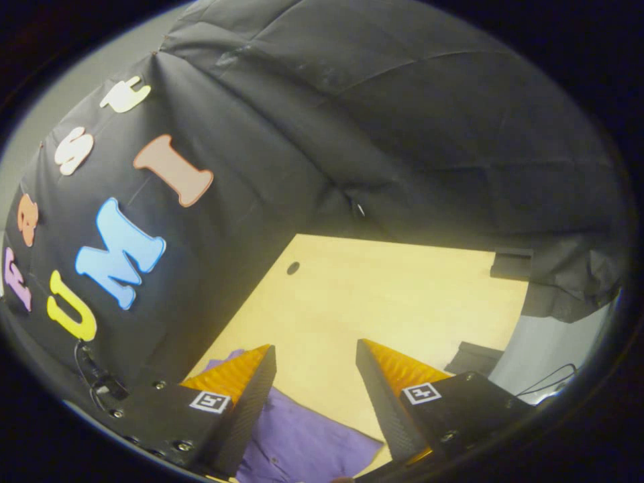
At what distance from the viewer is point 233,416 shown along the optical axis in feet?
0.179

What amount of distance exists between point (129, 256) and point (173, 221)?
19.8 centimetres

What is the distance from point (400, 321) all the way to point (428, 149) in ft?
1.662

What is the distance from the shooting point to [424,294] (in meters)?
0.388

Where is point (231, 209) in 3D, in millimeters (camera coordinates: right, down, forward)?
(-301, -128, 694)

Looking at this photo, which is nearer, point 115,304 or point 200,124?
point 115,304

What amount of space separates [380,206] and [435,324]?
22.34 inches

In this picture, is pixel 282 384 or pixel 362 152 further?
pixel 362 152

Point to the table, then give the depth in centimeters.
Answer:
[386, 294], 43.9 centimeters

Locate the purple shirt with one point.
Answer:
[306, 439]

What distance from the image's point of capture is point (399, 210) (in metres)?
0.766

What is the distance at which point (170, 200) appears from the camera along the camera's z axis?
0.564 m

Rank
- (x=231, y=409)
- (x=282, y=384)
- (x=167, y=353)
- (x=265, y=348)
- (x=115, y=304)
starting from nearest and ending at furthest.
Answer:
(x=231, y=409) < (x=265, y=348) < (x=282, y=384) < (x=115, y=304) < (x=167, y=353)

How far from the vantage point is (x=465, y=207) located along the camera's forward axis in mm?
592

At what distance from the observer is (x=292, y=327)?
504 millimetres

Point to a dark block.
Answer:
(510, 264)

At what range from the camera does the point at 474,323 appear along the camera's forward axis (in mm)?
283

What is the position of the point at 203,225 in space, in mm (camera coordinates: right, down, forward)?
(-377, -66, 640)

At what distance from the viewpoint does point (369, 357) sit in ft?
0.379

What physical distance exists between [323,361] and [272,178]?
26.59 inches
